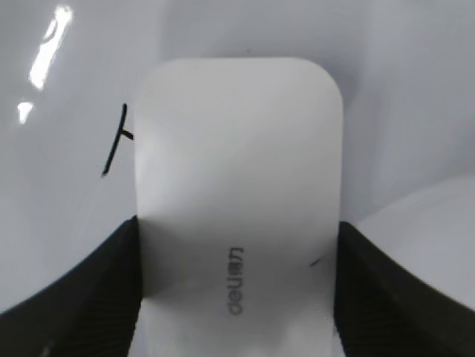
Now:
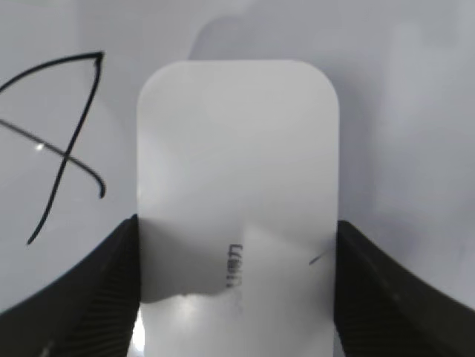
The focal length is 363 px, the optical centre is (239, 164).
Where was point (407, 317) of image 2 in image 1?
on the gripper
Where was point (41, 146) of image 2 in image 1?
out of view
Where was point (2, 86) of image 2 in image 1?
out of view
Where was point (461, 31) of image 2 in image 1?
out of view
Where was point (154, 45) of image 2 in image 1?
out of view
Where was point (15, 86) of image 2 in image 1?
out of view
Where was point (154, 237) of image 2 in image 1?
moved
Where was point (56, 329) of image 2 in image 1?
on the gripper
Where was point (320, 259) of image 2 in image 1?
moved
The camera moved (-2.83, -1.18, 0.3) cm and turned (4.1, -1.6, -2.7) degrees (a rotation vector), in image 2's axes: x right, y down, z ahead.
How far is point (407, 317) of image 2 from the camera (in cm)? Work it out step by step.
In image 1: it moves with the camera, so can't triangulate
Depth ≈ 6.7 cm
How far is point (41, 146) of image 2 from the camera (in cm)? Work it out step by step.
In image 1: out of view, so can't triangulate
Depth ≈ 14.0 cm
